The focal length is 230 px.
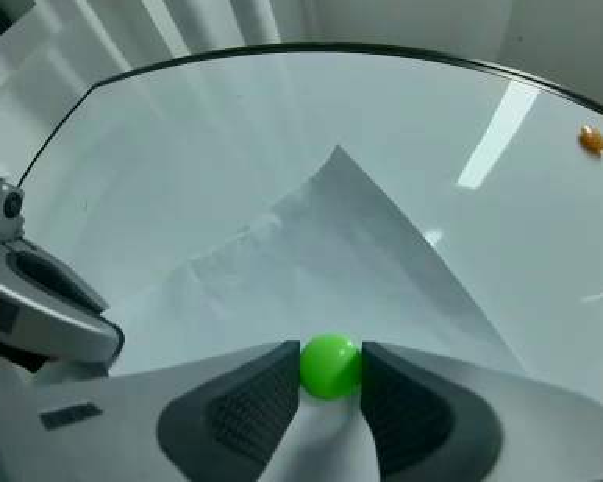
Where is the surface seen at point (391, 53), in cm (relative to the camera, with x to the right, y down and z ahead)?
(9.3, -20.2, 19.6)

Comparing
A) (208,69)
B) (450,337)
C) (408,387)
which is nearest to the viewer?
(408,387)

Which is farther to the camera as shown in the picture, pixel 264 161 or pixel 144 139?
pixel 144 139

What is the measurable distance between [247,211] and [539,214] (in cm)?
19.6

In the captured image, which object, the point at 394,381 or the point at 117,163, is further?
the point at 117,163

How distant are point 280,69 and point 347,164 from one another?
0.162 meters

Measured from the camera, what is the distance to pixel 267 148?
17.5cm

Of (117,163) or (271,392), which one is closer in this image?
(271,392)

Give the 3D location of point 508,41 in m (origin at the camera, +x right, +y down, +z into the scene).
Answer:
(1.476, -1.446, 0.968)

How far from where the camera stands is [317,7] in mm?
1198

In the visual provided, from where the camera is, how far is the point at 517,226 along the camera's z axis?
0.110 m

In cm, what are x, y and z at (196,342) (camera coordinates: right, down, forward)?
(-6.2, 6.0, 13.0)

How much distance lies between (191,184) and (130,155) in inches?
4.61

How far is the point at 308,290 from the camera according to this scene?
0.127 m

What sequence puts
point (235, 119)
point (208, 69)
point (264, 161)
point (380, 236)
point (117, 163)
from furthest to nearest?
1. point (208, 69)
2. point (117, 163)
3. point (235, 119)
4. point (264, 161)
5. point (380, 236)

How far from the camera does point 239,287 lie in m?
0.136

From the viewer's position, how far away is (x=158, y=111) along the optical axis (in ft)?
0.798

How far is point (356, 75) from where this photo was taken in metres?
0.192

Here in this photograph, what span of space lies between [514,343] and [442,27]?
2.029 meters

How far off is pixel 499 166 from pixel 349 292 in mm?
139

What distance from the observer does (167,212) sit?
0.172 m

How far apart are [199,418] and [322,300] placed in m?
0.083

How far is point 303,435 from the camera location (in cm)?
10.0
